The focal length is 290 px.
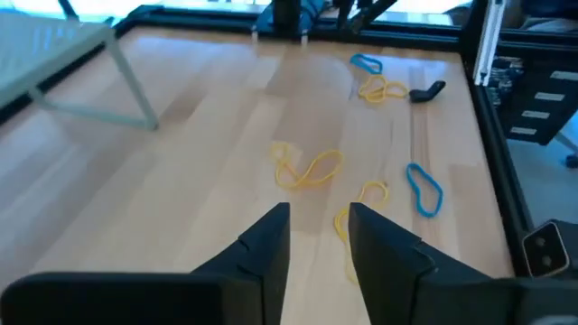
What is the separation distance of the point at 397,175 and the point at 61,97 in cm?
56.6

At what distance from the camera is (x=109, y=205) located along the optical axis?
34.9 centimetres

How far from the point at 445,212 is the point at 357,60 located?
0.337m

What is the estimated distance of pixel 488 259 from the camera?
0.948 feet

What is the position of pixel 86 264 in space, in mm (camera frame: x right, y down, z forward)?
(-213, 102, 300)

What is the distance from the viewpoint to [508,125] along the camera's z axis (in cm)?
61.4

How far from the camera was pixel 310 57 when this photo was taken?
56.3 cm

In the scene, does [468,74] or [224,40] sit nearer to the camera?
[468,74]

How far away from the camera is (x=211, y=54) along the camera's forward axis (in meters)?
0.582

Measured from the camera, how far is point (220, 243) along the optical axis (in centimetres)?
31.1

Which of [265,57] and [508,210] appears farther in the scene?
[265,57]

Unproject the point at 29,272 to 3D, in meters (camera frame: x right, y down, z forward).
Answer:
(-0.269, 0.110, 0.297)

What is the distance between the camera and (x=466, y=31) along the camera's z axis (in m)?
0.525

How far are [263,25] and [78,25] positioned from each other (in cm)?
36.4

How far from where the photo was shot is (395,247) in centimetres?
7.1

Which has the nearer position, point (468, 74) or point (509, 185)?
point (509, 185)

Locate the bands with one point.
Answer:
(307, 181)

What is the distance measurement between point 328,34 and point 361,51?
7.7 centimetres
